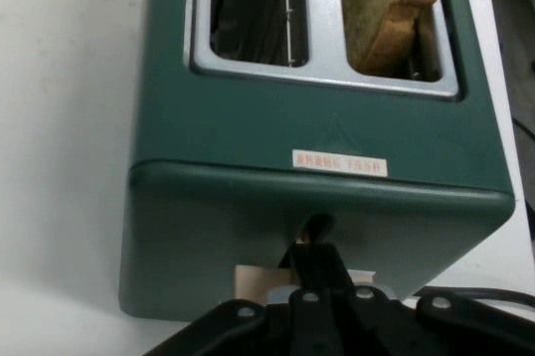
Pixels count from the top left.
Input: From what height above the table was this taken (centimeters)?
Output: 32.2cm
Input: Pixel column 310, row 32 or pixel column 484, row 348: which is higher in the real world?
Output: pixel column 484, row 348
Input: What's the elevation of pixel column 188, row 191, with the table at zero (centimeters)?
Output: 15.8cm
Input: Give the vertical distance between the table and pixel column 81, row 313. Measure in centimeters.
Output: 0.0cm
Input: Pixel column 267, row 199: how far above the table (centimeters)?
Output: 15.9cm
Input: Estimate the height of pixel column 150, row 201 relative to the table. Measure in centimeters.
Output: 15.1cm
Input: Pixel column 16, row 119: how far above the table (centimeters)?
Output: 0.0cm
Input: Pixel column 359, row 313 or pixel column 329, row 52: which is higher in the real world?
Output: pixel column 359, row 313
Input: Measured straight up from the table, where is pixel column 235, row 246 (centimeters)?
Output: 12.0cm
